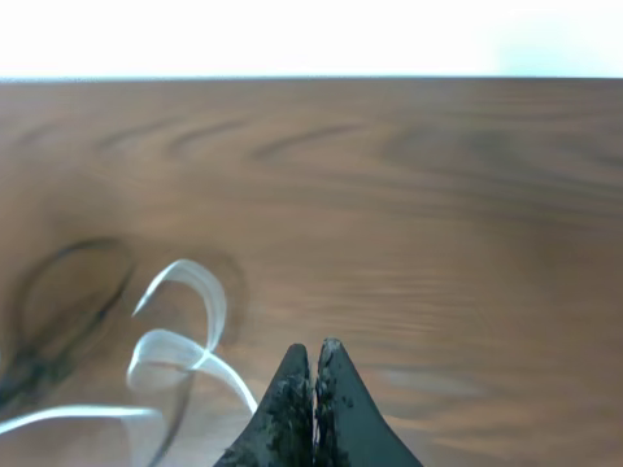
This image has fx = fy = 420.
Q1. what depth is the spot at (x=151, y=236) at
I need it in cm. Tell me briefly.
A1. Depth: 43.4 cm.

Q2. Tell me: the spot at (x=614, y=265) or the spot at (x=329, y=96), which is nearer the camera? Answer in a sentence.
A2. The closer one is the spot at (x=614, y=265).

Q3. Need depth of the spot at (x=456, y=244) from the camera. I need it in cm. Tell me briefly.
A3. Somewhere near 38.2 cm.

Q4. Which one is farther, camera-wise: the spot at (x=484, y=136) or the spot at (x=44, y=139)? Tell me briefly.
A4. The spot at (x=44, y=139), by depth.

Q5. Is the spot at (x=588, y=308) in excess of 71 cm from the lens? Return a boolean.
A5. false

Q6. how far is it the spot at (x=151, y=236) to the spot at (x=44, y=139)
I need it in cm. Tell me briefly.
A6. Best guess: 21.0 cm.

